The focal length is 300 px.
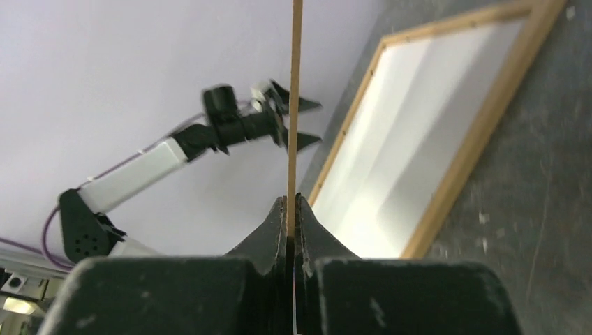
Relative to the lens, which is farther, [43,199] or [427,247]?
[43,199]

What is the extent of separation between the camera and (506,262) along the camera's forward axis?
24.8 cm

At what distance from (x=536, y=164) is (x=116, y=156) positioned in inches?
32.38

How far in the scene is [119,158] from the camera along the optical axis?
2.485 ft

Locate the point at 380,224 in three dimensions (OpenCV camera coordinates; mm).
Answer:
(120, 77, 419)

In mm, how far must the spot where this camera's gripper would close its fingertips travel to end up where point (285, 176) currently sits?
698

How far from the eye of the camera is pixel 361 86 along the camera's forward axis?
1.998 ft

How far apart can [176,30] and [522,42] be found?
0.662 meters

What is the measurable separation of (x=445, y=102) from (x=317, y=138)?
1.029 ft

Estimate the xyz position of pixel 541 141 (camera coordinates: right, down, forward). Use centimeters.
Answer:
(21.2, -2.3, 25.6)

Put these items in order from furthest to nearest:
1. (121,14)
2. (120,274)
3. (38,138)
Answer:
(38,138), (121,14), (120,274)

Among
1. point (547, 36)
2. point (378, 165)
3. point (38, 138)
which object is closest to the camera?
point (547, 36)

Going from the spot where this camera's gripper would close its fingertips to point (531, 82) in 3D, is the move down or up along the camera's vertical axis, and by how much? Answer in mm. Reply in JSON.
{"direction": "up", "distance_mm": 99}

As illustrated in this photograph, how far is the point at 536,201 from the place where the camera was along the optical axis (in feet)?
0.800

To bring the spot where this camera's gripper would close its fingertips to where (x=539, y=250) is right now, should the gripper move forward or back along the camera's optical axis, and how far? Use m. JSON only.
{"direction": "forward", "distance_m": 0.080}

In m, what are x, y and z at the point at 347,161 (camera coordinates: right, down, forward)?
(0.101, -0.014, 0.578)

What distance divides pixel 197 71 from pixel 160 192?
1.086 ft

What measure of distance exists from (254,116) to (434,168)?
1.209 ft

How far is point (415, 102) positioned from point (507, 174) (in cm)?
19.9

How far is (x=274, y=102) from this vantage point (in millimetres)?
627

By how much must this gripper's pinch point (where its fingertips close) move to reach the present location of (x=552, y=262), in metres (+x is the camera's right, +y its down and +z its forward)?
(0.191, 0.052, 0.069)

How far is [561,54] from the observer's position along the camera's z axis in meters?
0.268

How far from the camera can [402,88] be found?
0.488 m

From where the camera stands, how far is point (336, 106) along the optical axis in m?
0.743

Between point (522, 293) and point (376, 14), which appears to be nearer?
point (522, 293)

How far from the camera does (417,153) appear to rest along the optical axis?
398mm

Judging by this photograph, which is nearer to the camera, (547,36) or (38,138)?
(547,36)
